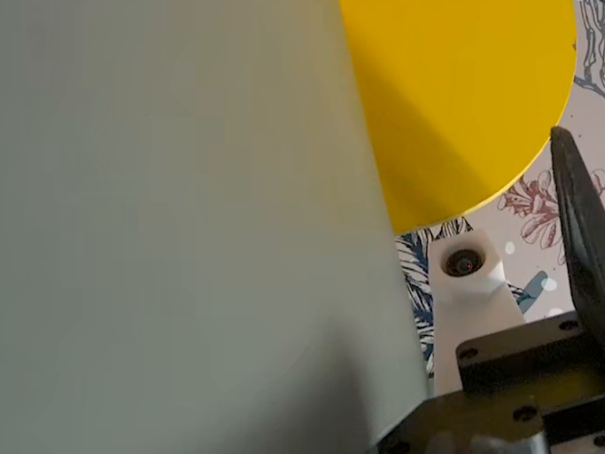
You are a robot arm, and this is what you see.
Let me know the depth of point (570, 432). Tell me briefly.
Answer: Measured from the camera, point (570, 432) is 17.4 centimetres away.
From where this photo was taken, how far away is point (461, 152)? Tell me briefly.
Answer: The range from the camera to point (461, 152) is 28.4 centimetres.
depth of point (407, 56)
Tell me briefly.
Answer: The depth at point (407, 56) is 29.2 centimetres.
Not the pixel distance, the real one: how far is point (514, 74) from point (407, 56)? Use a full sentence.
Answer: The real-world distance between point (514, 74) and point (407, 56) is approximately 5.6 centimetres.
